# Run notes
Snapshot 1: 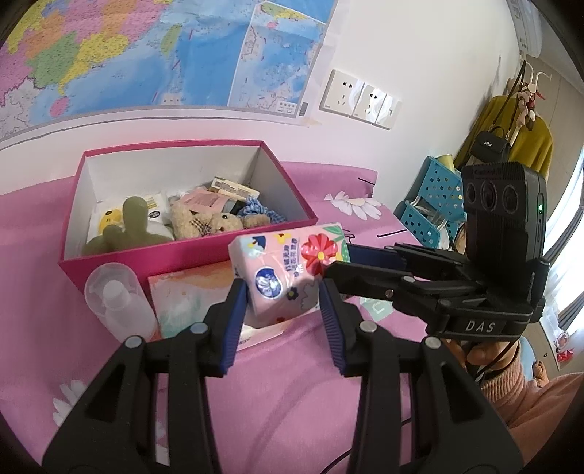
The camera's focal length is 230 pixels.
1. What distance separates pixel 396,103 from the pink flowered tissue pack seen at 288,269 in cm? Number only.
54.6
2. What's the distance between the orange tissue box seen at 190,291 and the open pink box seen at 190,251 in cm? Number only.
3.7
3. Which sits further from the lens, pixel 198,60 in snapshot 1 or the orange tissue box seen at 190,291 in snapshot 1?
pixel 198,60 in snapshot 1
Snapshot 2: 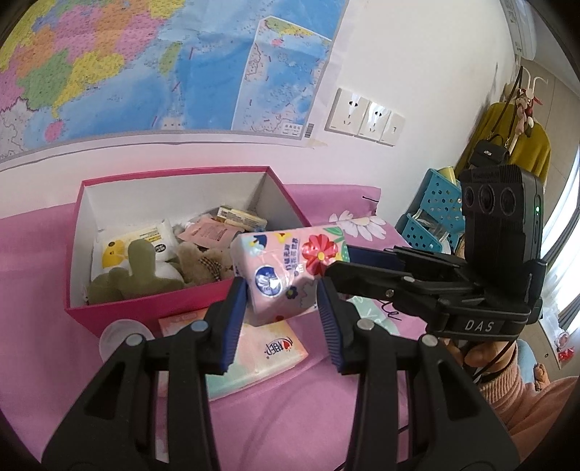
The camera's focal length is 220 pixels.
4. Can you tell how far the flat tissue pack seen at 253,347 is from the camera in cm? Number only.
18.2
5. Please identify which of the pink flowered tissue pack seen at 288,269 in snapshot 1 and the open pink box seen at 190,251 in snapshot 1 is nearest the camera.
pink flowered tissue pack
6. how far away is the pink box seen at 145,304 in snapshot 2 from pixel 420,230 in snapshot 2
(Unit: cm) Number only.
92.4
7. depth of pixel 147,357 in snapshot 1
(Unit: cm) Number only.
6.0
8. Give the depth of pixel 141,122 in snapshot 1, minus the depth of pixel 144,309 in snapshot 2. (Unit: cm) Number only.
10.0
